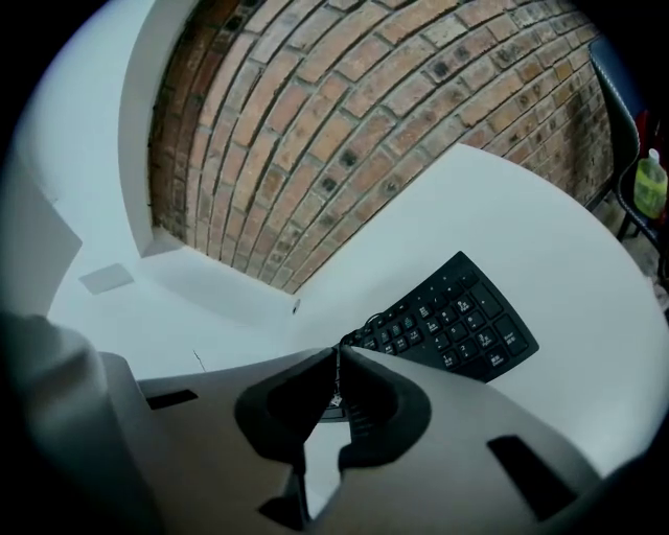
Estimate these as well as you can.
Input: 7.2 in: is pixel (308, 150) farther than that from the camera?
Output: Yes.
Input: 14 in: is pixel (303, 260) farther than that from the camera?
Output: Yes.
Input: 20 in: is pixel (331, 146) farther than that from the camera?
Output: No.
Input: 10 in: is pixel (270, 269) farther than that from the camera?
Output: Yes.
